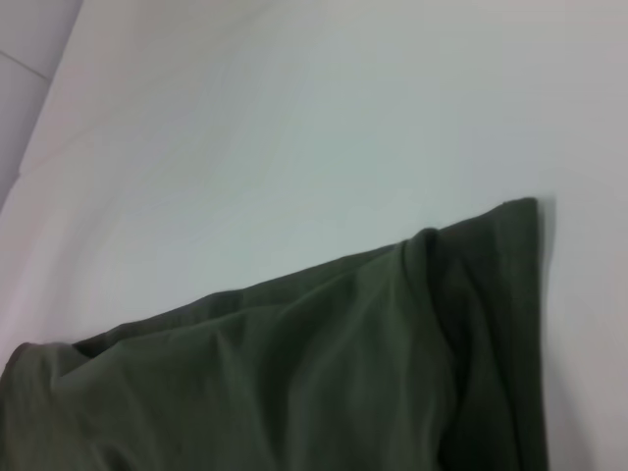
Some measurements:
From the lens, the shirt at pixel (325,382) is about 26.2 centimeters away.
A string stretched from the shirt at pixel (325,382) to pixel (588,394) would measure 10.6 centimeters.
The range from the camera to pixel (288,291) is 32.5 centimeters.
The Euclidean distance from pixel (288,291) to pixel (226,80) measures 25.9 centimeters.
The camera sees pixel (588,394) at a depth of 20.7 centimeters.
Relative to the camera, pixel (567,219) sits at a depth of 23.7 centimeters.
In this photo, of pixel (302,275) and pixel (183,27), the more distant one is pixel (183,27).
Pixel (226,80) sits 51.4 centimeters from the camera.
